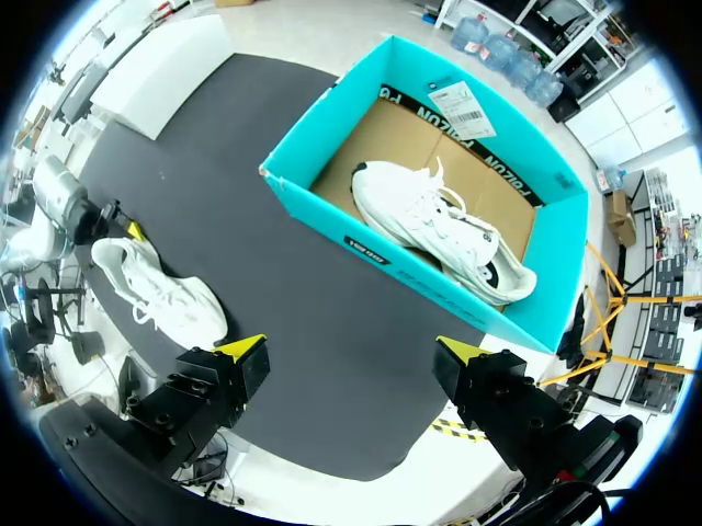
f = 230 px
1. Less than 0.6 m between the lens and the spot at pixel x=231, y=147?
yes
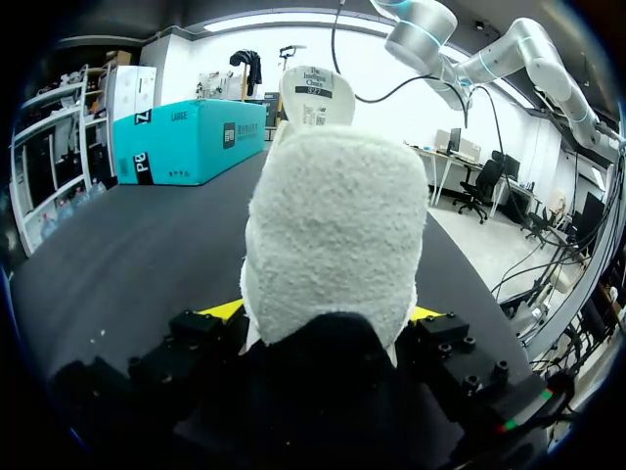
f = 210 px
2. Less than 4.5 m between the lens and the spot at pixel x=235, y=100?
yes
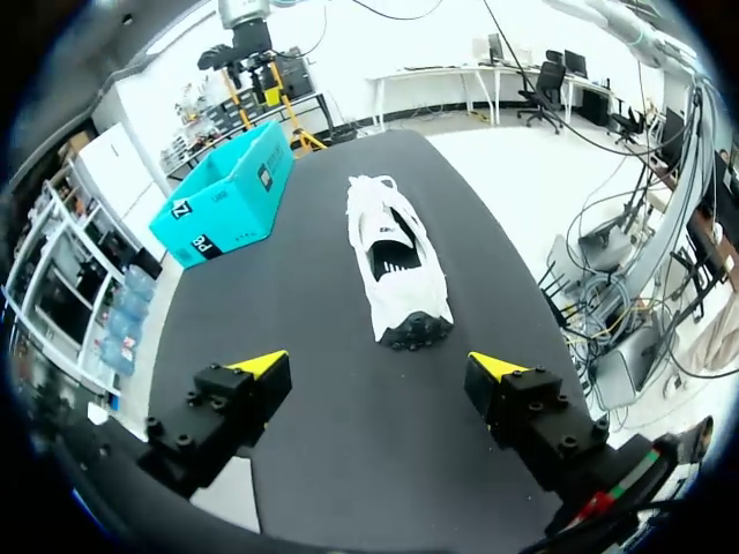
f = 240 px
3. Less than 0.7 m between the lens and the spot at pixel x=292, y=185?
yes
